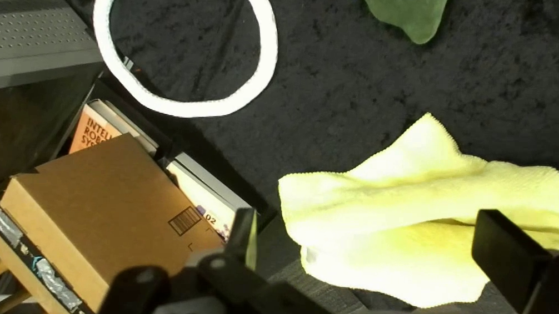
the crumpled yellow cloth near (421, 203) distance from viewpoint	0.254 m.
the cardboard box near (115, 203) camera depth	0.764 m.
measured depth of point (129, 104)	0.958 m.
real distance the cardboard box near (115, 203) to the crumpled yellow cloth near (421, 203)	0.646 m.
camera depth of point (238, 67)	0.353 m.
